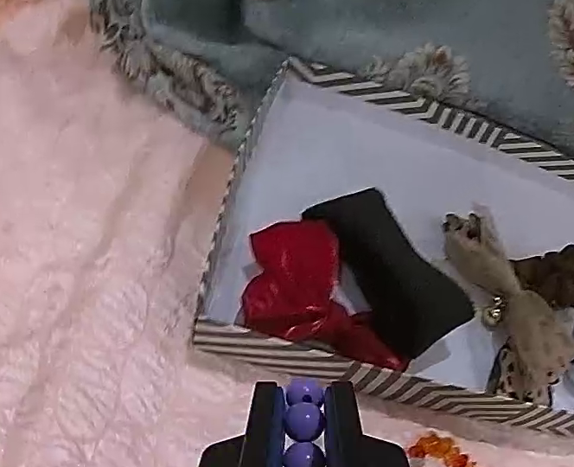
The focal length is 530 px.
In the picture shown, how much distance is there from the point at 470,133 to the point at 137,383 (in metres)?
0.305

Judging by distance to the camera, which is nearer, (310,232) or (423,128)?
(310,232)

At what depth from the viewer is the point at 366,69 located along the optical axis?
0.403m

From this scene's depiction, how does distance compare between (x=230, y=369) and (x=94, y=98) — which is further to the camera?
(x=94, y=98)

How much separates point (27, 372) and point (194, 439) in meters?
0.087

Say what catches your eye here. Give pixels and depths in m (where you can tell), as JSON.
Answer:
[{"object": "purple bead bracelet", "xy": [304, 464]}, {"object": "striped box", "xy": [445, 395], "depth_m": 0.250}]

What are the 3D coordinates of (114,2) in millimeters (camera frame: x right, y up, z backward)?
(-137, 184, -377)

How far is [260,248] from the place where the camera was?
0.281 meters

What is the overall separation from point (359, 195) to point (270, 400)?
0.222 meters

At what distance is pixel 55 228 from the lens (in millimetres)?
289

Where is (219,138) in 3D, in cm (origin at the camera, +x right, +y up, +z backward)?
(-4.7, 6.6, -36.4)

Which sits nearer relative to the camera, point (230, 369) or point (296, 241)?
point (230, 369)

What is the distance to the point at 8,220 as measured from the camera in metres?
0.283

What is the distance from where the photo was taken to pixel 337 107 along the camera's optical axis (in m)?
0.394

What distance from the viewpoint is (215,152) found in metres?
0.361

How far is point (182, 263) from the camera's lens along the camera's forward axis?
0.950 ft

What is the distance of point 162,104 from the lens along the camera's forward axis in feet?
1.243

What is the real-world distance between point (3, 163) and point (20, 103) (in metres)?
0.058
